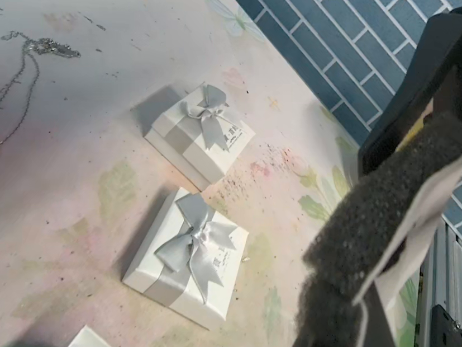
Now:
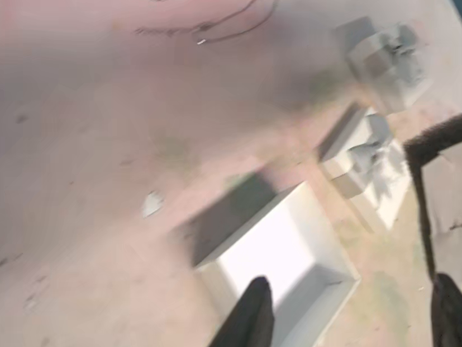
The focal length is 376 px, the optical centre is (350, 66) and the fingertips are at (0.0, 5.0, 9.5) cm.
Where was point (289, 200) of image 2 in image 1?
out of view
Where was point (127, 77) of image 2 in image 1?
out of view
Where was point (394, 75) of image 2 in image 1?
[202, 144]
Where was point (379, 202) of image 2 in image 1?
[206, 293]
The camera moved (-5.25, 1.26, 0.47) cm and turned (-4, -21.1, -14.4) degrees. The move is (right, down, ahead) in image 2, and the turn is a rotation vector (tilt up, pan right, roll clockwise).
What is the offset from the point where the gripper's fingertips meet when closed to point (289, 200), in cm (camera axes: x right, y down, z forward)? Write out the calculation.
In image 1: out of view, so can't triangulate
Depth by eye ~ 25.4 cm
Right of the camera ~ -4.1 cm
Down from the camera ~ 8.4 cm
From the fingertips = (right, down, depth) - fingertips = (-4.1, 8.4, 25.4) - (0.0, 5.0, 9.5) = (-4.1, 3.4, 15.9) cm
Between the fingers? no
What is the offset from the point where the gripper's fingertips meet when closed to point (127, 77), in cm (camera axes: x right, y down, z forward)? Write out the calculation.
In image 1: out of view, so can't triangulate
Depth by eye ~ 22.2 cm
Right of the camera = (x - centre x) * depth / focal length = (127 - 350) * 22.2 / 376 = -13.2 cm
Down from the camera = (y - centre y) * depth / focal length = (77 - 66) * 22.2 / 376 = 0.6 cm
From the fingertips = (right, down, depth) - fingertips = (-13.2, 0.6, 22.2) - (0.0, 5.0, 9.5) = (-13.2, -4.4, 12.7) cm
Between the fingers? no
